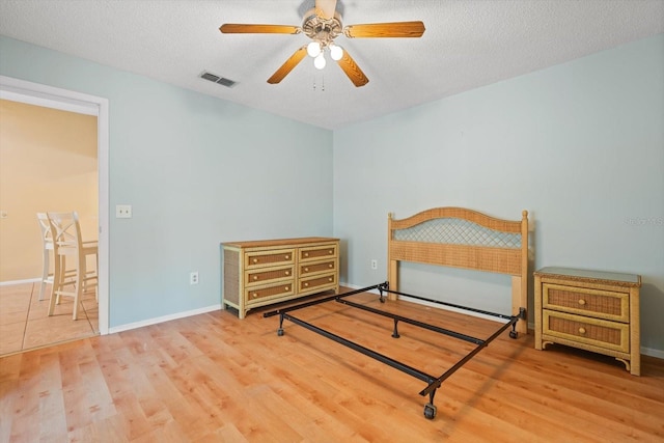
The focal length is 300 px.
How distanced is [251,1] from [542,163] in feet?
8.46

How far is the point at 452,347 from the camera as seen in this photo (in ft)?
7.50

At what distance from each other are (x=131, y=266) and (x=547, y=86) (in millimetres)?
3970

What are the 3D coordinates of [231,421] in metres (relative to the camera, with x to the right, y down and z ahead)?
(-0.50, 0.99, 1.46)

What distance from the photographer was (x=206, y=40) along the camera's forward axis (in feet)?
7.03

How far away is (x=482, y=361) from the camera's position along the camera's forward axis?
2064 mm

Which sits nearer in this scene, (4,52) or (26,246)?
(4,52)

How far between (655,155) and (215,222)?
376 cm

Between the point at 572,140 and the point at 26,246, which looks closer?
the point at 572,140

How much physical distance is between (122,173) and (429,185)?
9.92ft

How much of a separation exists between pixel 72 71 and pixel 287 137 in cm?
212

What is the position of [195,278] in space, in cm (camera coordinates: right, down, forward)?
(-141, 59, 305)

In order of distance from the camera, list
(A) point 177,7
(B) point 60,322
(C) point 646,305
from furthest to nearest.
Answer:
(B) point 60,322
(C) point 646,305
(A) point 177,7

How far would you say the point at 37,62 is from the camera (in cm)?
223

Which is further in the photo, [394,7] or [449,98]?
[449,98]

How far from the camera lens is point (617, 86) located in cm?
223

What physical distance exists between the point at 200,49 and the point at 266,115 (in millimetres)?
1368

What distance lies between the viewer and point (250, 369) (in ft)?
6.40

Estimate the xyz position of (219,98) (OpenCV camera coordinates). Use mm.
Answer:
(-1215, -1332, 3184)

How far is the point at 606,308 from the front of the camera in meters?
1.97

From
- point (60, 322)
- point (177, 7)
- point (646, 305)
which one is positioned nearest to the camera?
point (177, 7)

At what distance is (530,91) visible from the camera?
2.62 m

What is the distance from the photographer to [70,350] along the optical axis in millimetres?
2234
